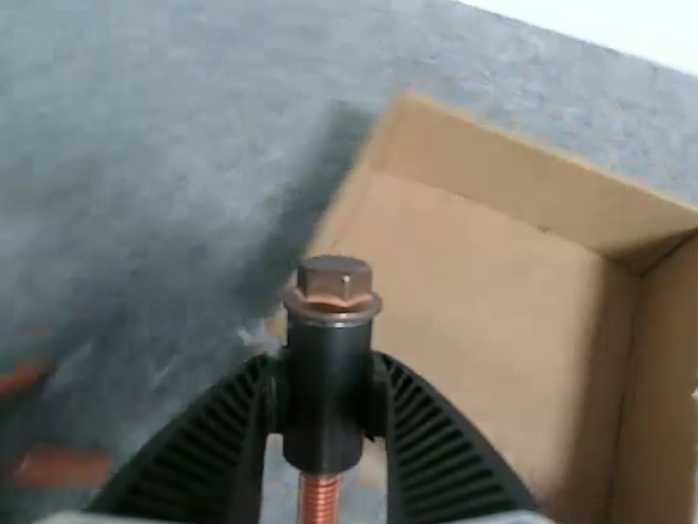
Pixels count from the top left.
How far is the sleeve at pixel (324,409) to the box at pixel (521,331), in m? I'd say 0.163 meters.
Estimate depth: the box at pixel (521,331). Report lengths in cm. It's roughly 25.6 centimeters from the lens.
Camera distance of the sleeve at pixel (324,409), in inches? Looks like 4.6 inches.
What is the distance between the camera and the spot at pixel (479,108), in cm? Maybe 32.6 centimeters.
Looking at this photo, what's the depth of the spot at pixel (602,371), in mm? 250 millimeters.
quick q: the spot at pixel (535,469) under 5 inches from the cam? no
